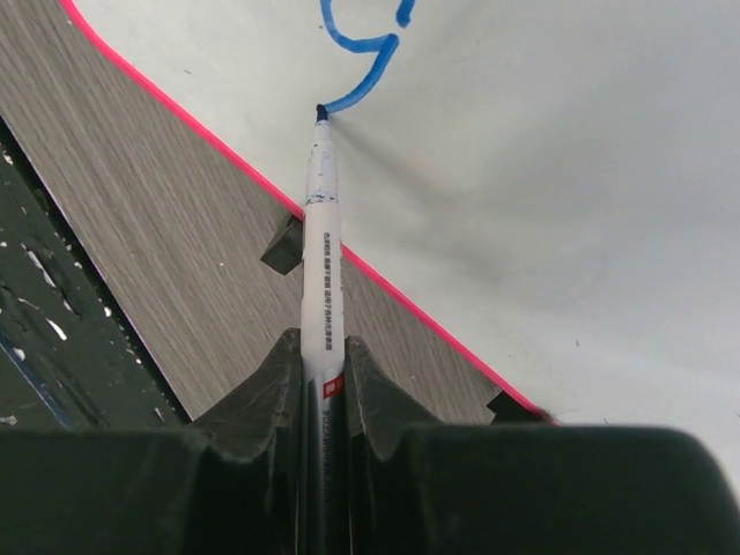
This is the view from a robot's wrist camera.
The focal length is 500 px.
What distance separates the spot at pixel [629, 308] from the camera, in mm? 156 mm
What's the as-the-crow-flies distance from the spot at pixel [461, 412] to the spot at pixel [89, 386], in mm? 204 mm
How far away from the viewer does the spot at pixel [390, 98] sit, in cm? 13 cm
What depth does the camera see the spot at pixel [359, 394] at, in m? 0.10 m
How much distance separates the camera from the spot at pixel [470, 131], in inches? 5 in
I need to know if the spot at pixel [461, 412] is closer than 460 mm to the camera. yes
